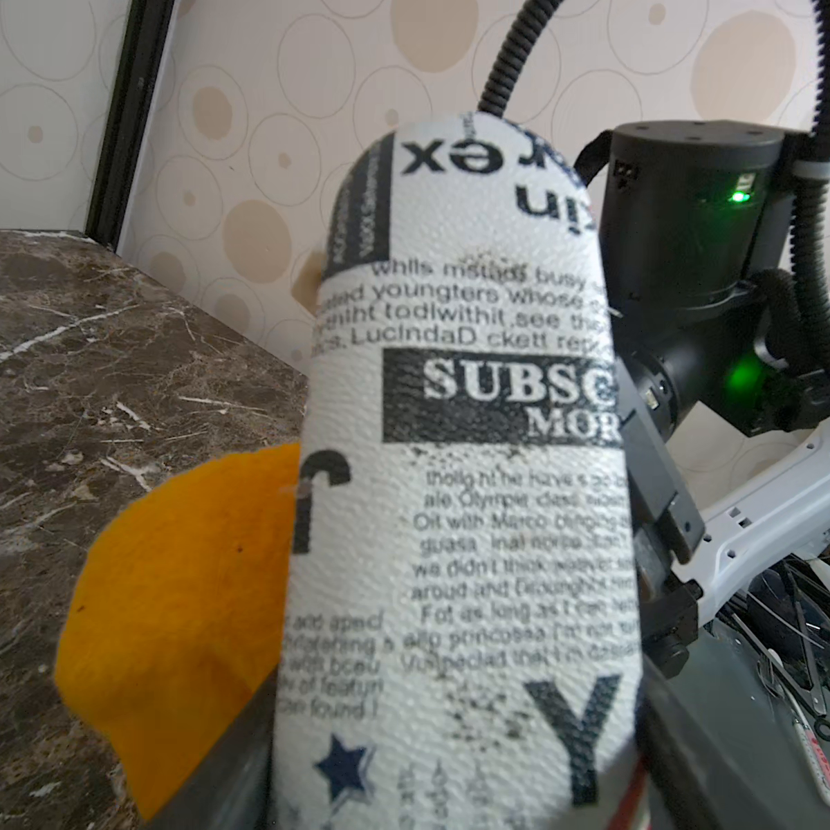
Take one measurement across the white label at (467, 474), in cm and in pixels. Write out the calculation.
Actual span ≈ 5.3 cm
Edges: (301, 466), (625, 482)
Span in pixels = √((625 − 301)² + (482 − 466)²) = 324 px
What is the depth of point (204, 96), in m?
0.615
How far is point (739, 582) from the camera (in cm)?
35.3
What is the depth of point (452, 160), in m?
0.085
